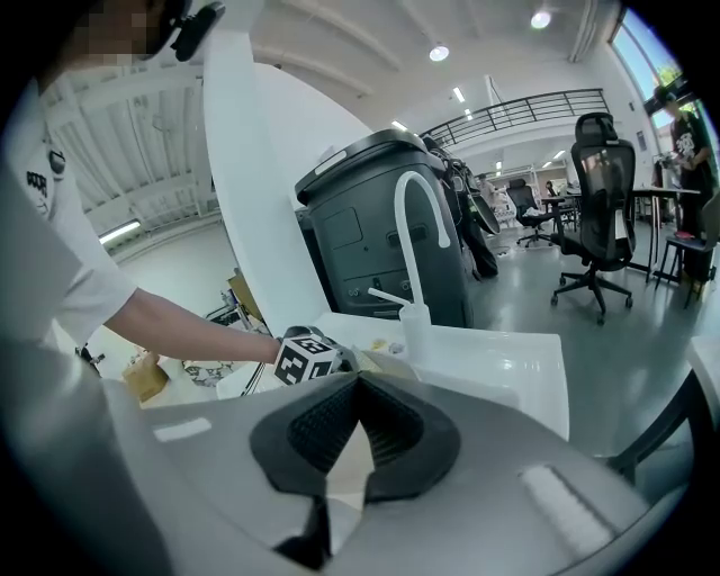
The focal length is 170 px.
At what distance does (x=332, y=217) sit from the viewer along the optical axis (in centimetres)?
59.2

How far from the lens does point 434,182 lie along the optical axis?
0.464 m

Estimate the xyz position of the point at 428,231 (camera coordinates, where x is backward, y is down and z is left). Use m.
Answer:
(-0.481, -0.174, -0.203)

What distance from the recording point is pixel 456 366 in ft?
0.920

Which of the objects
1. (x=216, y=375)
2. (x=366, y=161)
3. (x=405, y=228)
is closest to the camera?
(x=405, y=228)

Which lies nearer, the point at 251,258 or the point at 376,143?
the point at 376,143

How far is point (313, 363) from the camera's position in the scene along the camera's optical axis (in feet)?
0.735

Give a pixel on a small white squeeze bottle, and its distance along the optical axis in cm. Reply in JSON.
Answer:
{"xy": [413, 327], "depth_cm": 29.4}

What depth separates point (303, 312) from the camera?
24.91 inches

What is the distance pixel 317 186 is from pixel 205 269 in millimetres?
3329

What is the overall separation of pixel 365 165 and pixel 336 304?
563mm

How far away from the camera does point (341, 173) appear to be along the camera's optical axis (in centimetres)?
49.1

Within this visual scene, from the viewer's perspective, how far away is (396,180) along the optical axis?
45.5cm

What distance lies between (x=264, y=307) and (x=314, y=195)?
0.458 m

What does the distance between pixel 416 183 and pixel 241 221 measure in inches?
22.48

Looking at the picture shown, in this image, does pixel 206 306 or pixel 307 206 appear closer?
pixel 307 206

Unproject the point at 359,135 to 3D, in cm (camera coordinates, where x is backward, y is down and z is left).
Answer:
(-207.3, -232.9, 2.5)

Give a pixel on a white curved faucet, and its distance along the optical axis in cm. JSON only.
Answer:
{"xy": [404, 224], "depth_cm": 24.2}

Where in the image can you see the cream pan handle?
[347, 461]

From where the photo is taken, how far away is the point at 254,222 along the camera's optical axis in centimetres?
50.8
